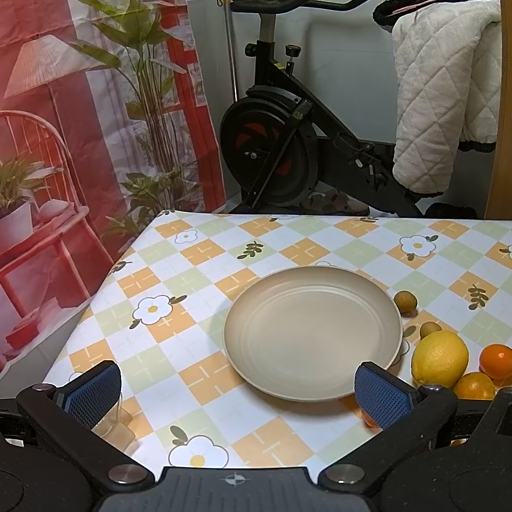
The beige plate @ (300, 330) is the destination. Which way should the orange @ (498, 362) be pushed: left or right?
left
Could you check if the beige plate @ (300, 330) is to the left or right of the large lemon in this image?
left
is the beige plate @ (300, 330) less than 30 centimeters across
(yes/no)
Yes
